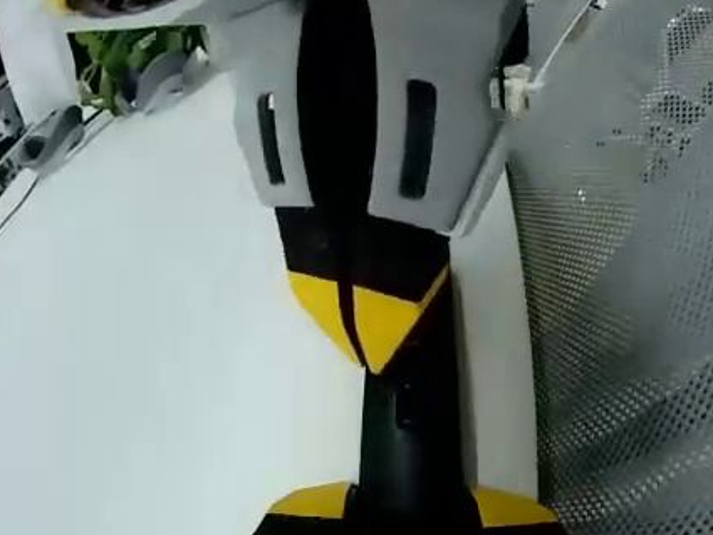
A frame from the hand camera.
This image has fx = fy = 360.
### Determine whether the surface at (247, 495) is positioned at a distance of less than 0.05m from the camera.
no

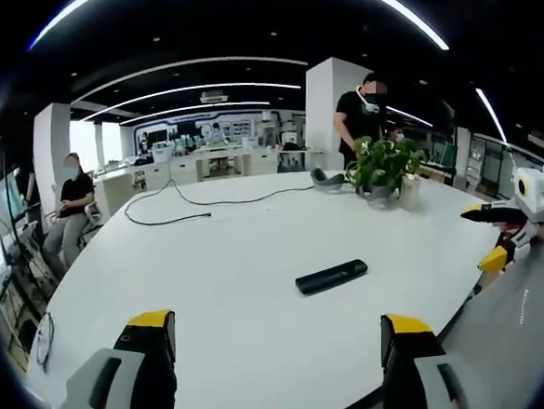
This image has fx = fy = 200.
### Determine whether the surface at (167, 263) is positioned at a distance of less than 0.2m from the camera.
no

